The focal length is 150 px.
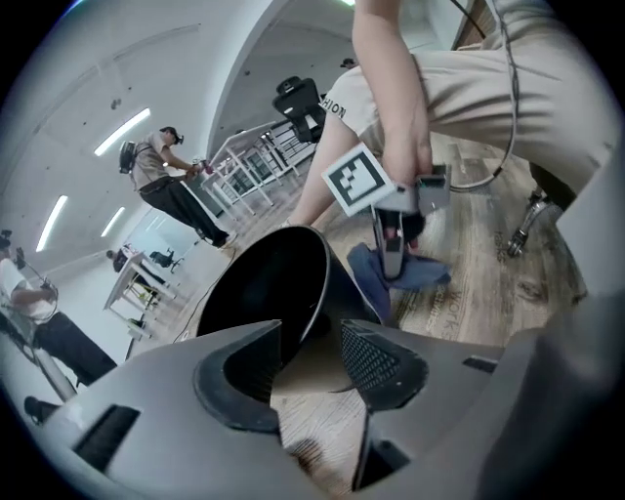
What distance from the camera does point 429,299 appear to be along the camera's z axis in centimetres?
25.9

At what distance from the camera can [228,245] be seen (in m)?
1.373

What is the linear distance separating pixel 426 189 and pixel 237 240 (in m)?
1.481

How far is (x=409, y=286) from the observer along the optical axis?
19.7cm

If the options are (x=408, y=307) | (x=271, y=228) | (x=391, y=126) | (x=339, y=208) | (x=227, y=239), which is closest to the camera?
(x=391, y=126)

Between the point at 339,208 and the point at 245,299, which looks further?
the point at 339,208

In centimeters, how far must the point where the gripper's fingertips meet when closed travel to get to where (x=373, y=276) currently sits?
12.5

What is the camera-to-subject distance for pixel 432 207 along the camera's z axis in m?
0.156

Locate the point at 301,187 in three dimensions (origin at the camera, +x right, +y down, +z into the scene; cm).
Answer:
(-13.3, -65.6, 147.5)

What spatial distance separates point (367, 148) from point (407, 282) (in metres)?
0.190

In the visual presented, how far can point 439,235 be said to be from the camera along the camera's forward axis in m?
0.335

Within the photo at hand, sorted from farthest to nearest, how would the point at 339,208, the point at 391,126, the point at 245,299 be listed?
the point at 339,208 > the point at 245,299 > the point at 391,126

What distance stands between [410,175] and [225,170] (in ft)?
6.169

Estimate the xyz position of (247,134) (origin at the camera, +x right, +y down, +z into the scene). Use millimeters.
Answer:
(-646, -1124, 1151)

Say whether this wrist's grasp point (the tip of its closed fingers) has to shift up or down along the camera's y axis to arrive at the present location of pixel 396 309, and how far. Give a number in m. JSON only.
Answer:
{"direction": "down", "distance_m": 0.077}

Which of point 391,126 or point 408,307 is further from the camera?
point 408,307

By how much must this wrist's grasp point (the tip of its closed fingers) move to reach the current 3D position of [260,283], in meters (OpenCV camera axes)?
(-0.086, -0.004, 0.094)

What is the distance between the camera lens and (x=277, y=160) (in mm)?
2504

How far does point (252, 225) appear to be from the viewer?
1429 millimetres

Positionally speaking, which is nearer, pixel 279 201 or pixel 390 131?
pixel 390 131

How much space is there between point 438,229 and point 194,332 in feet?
3.924

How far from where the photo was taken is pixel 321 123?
1.437m

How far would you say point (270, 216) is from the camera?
128.7cm

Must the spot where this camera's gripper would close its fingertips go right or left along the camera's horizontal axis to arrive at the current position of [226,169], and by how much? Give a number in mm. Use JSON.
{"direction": "left", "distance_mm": 1001}

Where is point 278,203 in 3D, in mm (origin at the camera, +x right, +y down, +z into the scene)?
(-365, -478, 1475)

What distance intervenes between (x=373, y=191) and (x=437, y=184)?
0.307 ft

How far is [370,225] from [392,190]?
39.4cm
